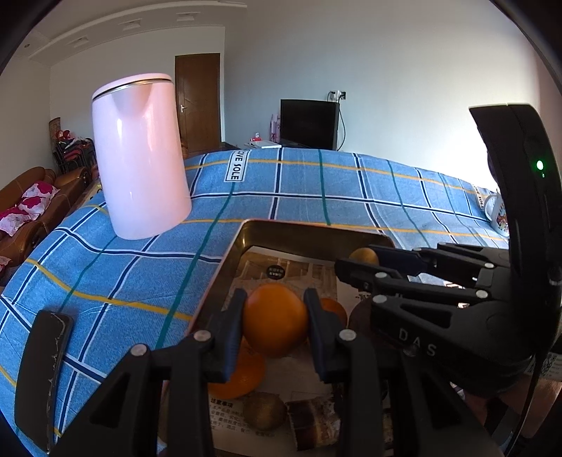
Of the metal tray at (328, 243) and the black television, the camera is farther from the black television.
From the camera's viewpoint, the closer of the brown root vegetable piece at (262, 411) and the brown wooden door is the brown root vegetable piece.
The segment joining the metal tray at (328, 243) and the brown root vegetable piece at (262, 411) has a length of 16 centimeters.
